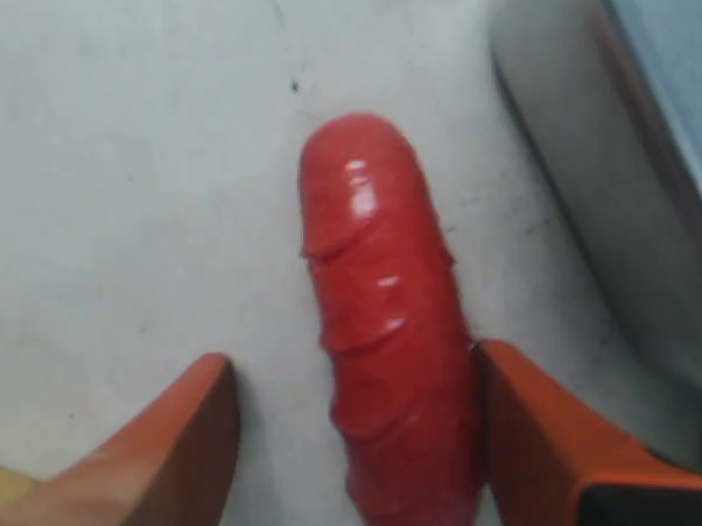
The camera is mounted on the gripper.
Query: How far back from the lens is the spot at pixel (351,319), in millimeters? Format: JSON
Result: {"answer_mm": 104}
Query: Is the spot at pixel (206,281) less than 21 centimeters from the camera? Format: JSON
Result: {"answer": true}
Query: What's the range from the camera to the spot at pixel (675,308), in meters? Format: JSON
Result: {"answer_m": 0.098}
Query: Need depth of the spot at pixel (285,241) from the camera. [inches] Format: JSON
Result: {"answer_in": 5.2}
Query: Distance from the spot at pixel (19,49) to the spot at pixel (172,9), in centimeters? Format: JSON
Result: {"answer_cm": 3.4}
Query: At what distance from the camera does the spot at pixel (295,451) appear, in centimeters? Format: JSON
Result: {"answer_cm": 13.6}
